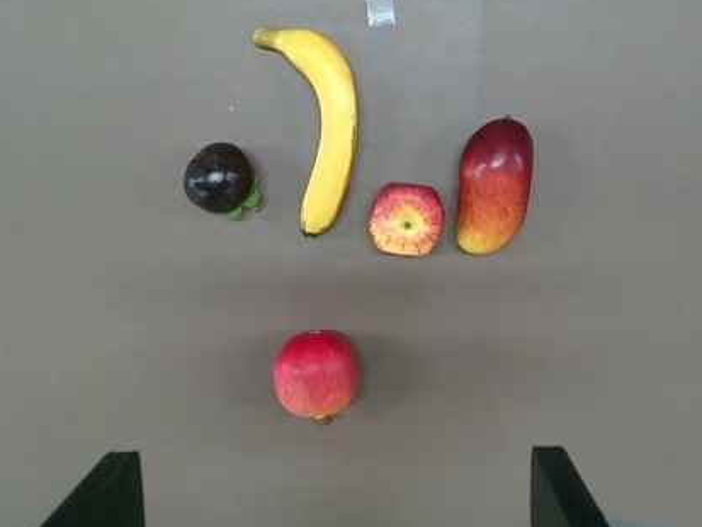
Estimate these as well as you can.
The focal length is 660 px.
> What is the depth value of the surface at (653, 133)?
23.0in.
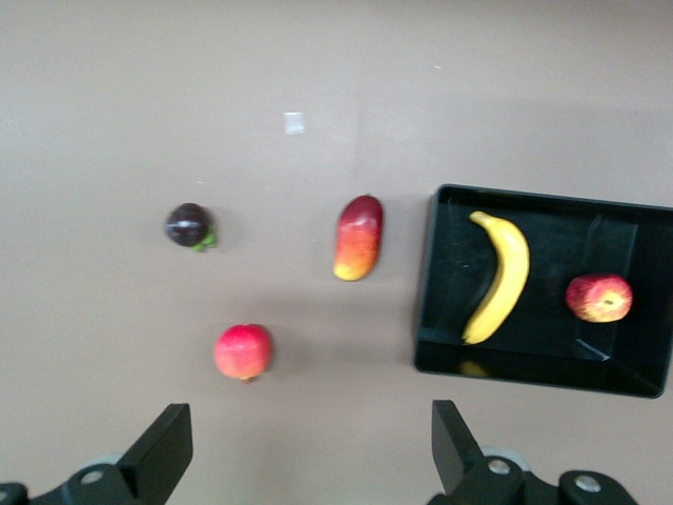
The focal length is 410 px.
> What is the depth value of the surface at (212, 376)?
25.4in.
